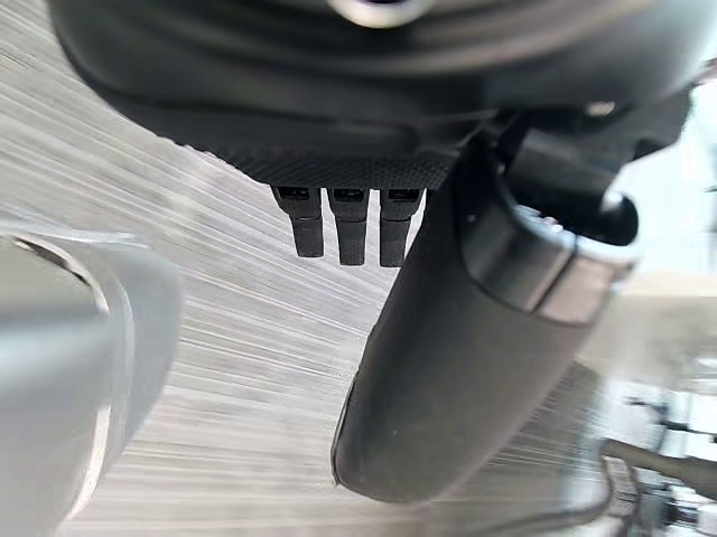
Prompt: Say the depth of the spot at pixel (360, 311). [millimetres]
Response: about 812 millimetres

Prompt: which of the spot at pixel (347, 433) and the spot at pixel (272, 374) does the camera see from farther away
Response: the spot at pixel (272, 374)

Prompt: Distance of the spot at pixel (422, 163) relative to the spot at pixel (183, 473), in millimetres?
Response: about 728 millimetres

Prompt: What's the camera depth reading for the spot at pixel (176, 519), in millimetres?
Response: about 588 millimetres

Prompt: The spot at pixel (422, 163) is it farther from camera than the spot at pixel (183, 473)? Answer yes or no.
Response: no

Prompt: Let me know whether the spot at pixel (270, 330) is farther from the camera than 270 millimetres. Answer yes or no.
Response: yes

